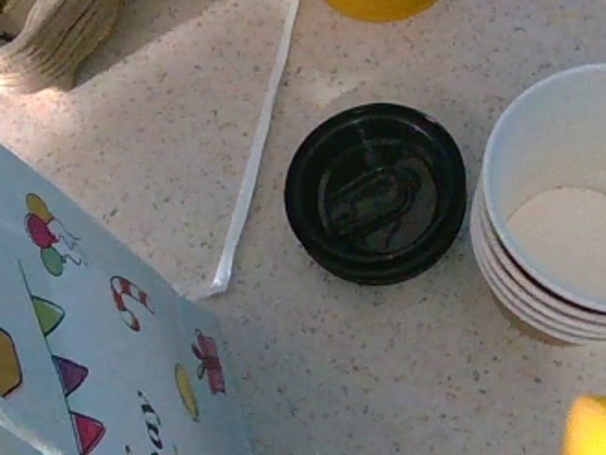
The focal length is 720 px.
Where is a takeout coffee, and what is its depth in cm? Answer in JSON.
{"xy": [374, 192], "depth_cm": 37.1}
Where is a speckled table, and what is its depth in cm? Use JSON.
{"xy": [389, 419], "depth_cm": 35.4}
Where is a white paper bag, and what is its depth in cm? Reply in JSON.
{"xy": [39, 326], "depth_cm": 17.6}
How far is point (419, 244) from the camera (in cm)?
33.8
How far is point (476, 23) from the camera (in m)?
0.427
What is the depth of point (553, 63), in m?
0.405
